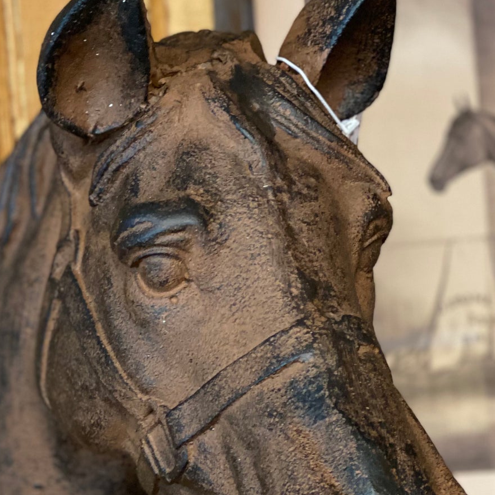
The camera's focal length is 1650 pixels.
Give me the range from the camera to the horse head sculpture. (Unit: cm) Answer in JSON. -> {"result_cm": 81.4}
Measure the straight-line distance from the horse head sculpture at [196, 348] to the white string at [343, 125]. (Unit: cm) Answer in JSON. -> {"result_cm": 19.0}
distance from camera to the white string? (Unit: cm) Answer in JSON. -> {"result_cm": 92.9}
